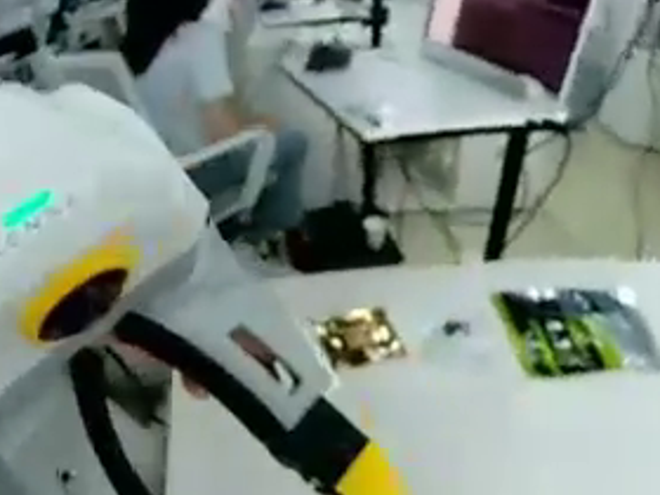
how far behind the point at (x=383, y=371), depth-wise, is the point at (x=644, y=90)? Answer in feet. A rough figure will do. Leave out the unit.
8
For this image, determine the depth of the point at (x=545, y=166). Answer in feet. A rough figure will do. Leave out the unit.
9
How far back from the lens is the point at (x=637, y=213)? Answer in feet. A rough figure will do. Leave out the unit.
8
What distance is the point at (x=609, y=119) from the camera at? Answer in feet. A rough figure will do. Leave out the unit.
10
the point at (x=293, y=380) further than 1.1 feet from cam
No.
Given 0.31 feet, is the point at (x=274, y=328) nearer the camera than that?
No.
